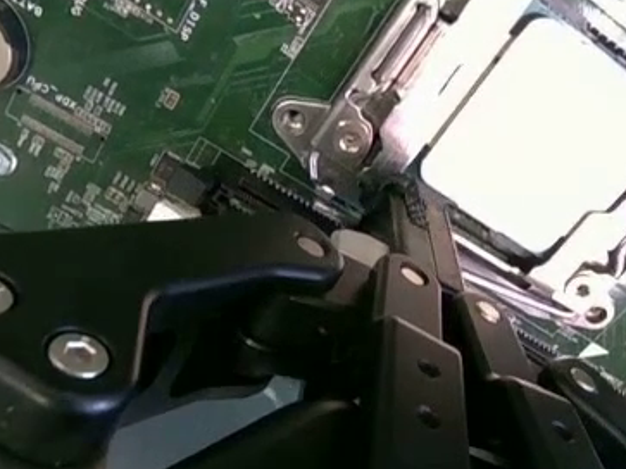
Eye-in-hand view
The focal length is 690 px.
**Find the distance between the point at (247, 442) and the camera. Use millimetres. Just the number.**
79

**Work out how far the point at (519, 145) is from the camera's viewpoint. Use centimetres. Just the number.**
14.9

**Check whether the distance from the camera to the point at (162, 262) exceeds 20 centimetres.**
Nope.

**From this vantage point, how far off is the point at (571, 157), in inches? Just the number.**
5.9

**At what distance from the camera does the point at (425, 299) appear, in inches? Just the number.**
4.5

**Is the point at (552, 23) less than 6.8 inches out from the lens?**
Yep.

